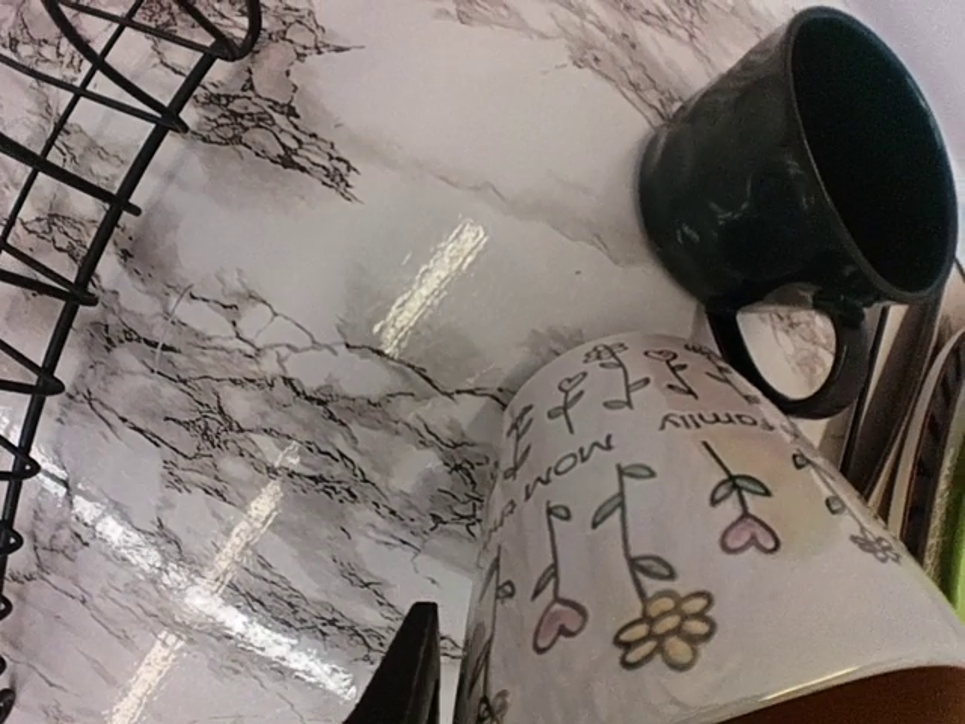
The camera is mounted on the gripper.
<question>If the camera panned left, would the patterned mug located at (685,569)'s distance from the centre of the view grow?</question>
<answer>Yes.</answer>
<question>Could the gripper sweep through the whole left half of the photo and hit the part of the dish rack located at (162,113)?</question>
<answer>Yes.</answer>
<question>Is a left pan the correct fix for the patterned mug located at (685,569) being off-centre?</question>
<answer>No.</answer>
